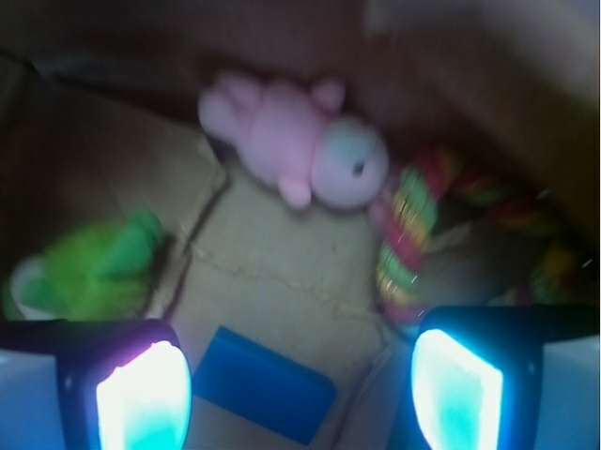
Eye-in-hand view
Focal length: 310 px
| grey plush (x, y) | not found |
| spatial distance pixel (92, 247) to pixel (187, 172) (centimetres) | 5.6 |
| pixel of the green plush | (90, 272) |
